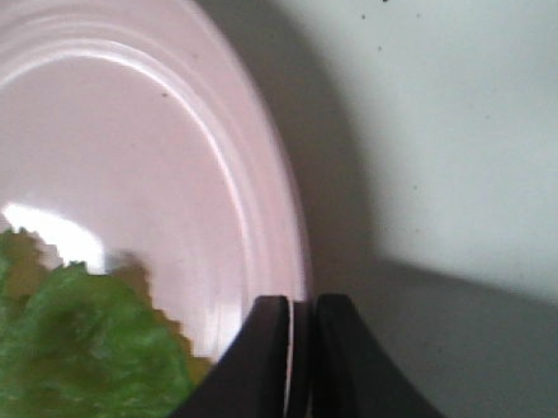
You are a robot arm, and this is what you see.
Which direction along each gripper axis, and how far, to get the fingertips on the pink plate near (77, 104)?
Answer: Left 6.5 centimetres, up 2.8 centimetres, forward 7.8 centimetres.
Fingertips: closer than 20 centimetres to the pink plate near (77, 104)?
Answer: Yep.
